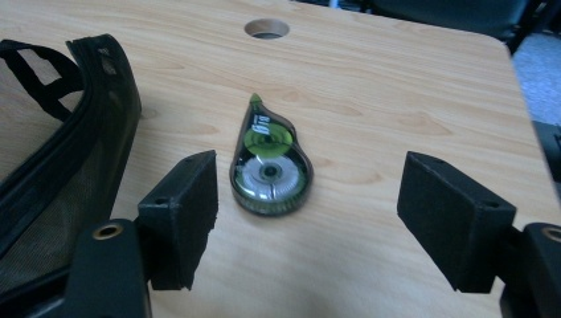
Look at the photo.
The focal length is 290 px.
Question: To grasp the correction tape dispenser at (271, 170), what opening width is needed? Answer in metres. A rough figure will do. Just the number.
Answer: 0.05

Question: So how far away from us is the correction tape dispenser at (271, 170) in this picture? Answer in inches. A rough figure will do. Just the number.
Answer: 7

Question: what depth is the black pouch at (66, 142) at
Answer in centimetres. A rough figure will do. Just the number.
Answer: 10

